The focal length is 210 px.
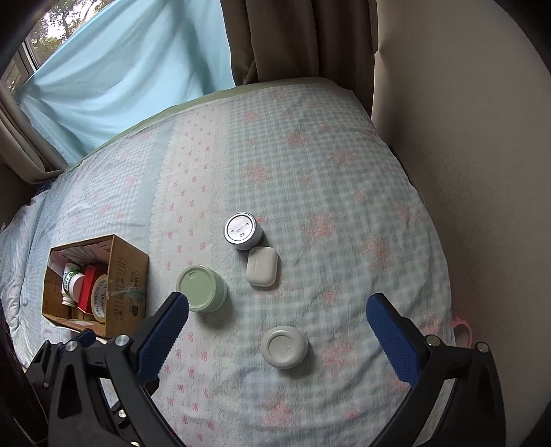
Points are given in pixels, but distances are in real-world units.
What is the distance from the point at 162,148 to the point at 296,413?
2.127ft

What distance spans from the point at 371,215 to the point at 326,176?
4.22 inches

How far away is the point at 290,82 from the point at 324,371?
72.4 centimetres

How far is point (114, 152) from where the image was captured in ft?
1.77

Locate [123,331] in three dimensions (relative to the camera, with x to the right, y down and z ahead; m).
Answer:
(-0.239, 0.151, 0.241)

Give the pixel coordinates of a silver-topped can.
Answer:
[242,230]

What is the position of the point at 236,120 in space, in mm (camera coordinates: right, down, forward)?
(-99, -292, 474)

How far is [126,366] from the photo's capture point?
0.05m

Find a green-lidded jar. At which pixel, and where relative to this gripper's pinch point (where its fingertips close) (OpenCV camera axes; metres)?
(201, 287), offset (-0.104, 0.037, 0.147)

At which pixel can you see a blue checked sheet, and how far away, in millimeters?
[327,192], 343 millimeters

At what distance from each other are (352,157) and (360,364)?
355mm

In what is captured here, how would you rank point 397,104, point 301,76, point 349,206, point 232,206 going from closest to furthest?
point 349,206, point 232,206, point 397,104, point 301,76

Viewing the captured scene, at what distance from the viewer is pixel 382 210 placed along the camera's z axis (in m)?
0.31

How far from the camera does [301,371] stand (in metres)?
0.23

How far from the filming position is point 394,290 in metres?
0.26

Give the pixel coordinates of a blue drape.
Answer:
(130, 69)

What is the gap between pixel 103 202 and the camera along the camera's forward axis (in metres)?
0.45

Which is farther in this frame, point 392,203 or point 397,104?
point 397,104

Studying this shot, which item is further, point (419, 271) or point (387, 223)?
point (387, 223)

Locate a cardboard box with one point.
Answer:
(127, 275)

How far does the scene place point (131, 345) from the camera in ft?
0.21

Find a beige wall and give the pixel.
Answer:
(465,155)

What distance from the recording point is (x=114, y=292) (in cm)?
24.3
